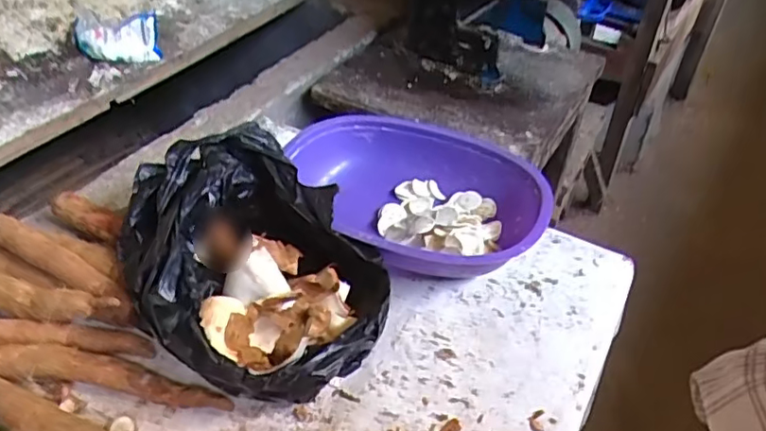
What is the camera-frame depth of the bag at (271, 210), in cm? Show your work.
Edge pixels: (254, 121), (254, 399)
Physical span across the line of sight ≈ 26.6 cm
Span in pixels = 399 - 121 = 278 px
Focal length ≈ 590 px
Depth = focal length · physical span / span in pixels = 590 · 26.6 / 278 = 56.5 cm
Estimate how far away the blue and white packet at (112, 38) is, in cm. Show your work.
Edge pixels: (74, 39), (158, 36)
Physical span across the line of sight ≈ 12.7 cm
Span in pixels = √((158 - 74)² + (39 - 36)²) = 84 px
Depth = focal length · physical span / span in pixels = 590 · 12.7 / 84 = 89.2 cm
